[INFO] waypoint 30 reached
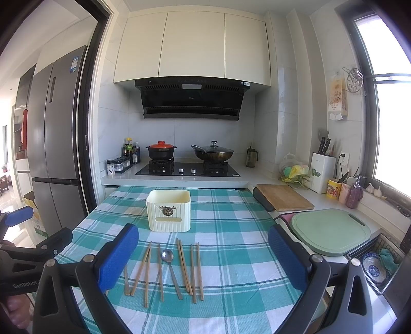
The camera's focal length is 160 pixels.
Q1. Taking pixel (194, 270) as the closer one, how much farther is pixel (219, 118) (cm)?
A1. ~98.3cm

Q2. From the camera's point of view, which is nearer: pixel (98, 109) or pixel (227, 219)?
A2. pixel (227, 219)

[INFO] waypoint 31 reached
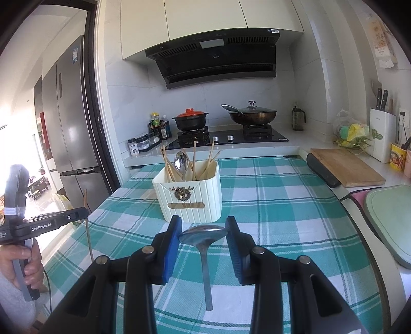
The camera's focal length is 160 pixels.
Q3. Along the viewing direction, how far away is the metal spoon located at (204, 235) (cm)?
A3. ~11.6cm

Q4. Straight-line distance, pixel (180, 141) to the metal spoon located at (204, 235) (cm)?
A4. ~97.7cm

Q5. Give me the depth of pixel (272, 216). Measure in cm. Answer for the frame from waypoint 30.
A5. ~65.2cm

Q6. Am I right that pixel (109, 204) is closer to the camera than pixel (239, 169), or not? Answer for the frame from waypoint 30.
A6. yes

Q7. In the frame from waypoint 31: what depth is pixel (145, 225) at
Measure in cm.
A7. ~42.1cm

